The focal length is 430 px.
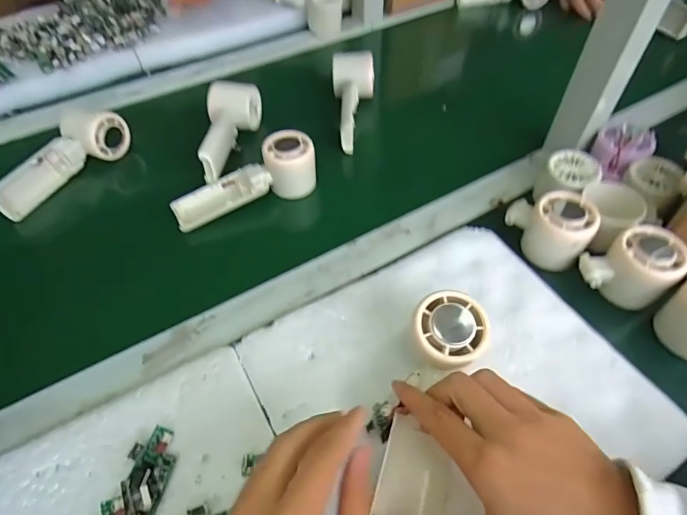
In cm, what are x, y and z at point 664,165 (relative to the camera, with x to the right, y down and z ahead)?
(32.7, -9.4, 43.8)

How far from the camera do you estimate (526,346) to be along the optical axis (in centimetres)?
36.2

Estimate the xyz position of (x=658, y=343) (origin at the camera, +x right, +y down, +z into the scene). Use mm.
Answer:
(277, 75, 376)

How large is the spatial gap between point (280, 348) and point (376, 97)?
0.622 meters

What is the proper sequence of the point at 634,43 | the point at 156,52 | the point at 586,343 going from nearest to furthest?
the point at 586,343
the point at 634,43
the point at 156,52

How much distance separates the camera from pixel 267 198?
498mm

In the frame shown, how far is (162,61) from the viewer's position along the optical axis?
66.9cm

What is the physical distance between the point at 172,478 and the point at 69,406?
4.65 inches

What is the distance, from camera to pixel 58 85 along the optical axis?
1.999 ft

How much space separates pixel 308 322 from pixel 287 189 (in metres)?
0.176

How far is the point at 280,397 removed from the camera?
1.104 ft

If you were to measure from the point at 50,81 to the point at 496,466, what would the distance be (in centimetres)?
71.7

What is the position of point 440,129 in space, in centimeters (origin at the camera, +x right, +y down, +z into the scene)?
(19.3, -25.3, 84.8)

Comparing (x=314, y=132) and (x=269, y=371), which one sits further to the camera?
(x=314, y=132)

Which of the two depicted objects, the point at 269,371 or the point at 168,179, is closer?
the point at 269,371

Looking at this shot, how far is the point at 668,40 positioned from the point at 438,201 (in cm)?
54.1

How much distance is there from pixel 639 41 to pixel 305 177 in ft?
1.144

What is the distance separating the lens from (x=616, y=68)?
0.413 metres

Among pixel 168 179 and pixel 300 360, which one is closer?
pixel 300 360

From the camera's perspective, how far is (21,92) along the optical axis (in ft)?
1.954

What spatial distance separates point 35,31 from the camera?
2.031ft

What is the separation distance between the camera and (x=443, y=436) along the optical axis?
25.6 centimetres

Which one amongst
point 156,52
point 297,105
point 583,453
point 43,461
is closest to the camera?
point 583,453
